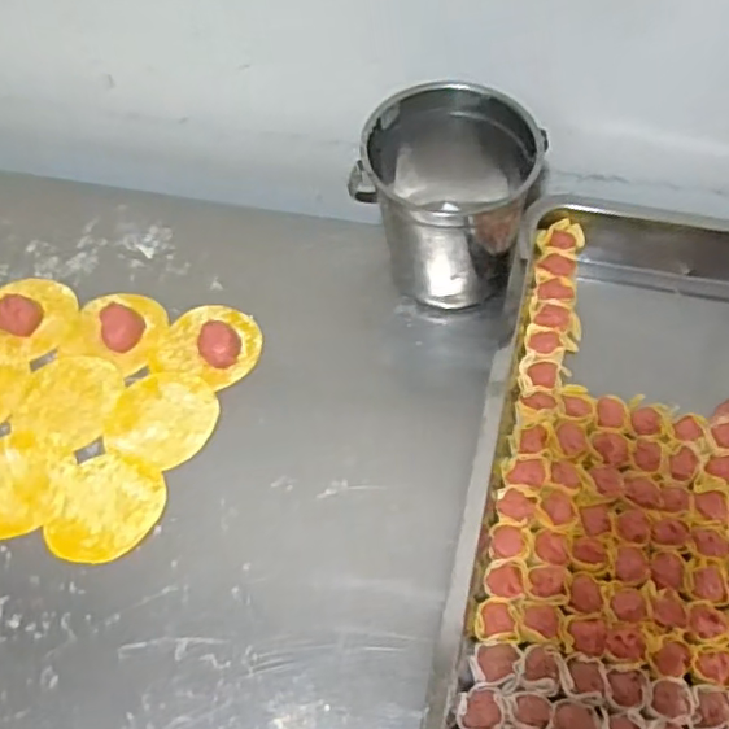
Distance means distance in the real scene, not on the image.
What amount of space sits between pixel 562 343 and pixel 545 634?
0.237 meters

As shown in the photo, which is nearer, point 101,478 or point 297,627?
point 297,627

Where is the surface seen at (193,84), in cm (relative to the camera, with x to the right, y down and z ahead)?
(-14.4, -23.9, 73.6)

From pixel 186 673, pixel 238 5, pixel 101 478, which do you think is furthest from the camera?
pixel 238 5

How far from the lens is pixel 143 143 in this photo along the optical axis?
0.755 m

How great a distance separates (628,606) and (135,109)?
597mm

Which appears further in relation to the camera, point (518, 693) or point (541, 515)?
point (541, 515)

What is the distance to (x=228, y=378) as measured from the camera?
65.1cm

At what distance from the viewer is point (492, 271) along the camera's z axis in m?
0.654

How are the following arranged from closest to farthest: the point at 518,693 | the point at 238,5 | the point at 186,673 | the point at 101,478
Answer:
the point at 518,693 → the point at 186,673 → the point at 101,478 → the point at 238,5

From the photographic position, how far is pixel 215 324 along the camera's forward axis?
0.655 meters

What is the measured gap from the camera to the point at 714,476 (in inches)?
21.06

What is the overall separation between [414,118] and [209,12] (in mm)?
233

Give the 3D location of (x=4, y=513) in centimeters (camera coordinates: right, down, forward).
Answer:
(-26.6, 11.6, 60.0)

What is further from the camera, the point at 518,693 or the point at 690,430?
the point at 690,430

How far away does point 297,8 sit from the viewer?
0.709m

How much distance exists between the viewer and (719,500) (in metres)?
0.528

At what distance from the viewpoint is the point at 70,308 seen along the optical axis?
2.291 feet

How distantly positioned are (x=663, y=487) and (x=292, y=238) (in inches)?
15.17

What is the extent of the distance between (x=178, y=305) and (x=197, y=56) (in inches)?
8.55

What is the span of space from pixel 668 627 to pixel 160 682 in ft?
1.160

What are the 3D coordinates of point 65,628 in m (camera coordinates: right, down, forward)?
(-0.210, 0.191, 0.553)

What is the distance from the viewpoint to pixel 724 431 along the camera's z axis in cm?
54.8
